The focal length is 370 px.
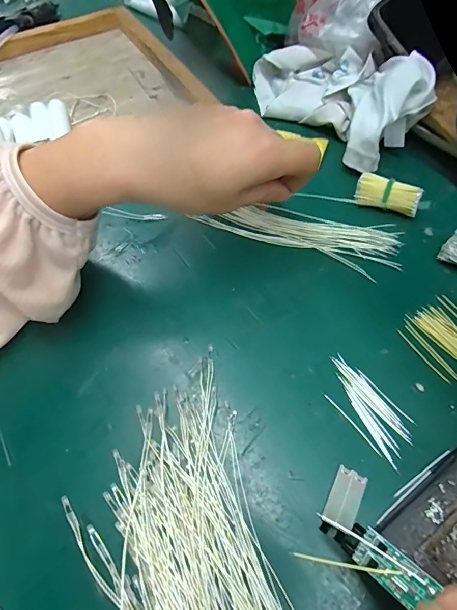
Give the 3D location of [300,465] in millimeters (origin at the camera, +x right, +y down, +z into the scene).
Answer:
(42, 95, 222)

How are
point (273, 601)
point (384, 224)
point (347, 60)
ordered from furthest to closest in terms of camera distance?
1. point (347, 60)
2. point (384, 224)
3. point (273, 601)

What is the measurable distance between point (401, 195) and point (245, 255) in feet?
0.450

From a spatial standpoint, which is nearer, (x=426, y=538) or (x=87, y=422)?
(x=426, y=538)

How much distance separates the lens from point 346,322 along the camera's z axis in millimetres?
271

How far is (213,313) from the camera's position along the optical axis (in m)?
0.281

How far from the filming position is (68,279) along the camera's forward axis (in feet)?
0.792

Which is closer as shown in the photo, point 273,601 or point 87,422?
point 273,601

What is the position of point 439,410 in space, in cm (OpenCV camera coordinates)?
(13.2, 6.6, 23.5)

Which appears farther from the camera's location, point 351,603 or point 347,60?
point 347,60

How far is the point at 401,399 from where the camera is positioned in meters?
0.239

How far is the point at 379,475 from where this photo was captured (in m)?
0.217

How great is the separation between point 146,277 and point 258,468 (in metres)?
0.167

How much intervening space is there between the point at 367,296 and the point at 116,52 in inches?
18.18

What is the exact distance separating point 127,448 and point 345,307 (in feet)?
0.586

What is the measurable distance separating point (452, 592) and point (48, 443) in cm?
22.2

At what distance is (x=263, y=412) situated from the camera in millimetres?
241

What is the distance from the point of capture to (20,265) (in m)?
0.220

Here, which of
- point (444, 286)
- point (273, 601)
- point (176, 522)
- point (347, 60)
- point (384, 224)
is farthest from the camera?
point (347, 60)

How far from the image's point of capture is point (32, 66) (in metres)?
0.482

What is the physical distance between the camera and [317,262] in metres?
0.303

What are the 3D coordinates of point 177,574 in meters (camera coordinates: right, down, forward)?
(-0.027, 0.140, 0.195)

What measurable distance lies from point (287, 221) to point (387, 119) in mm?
116
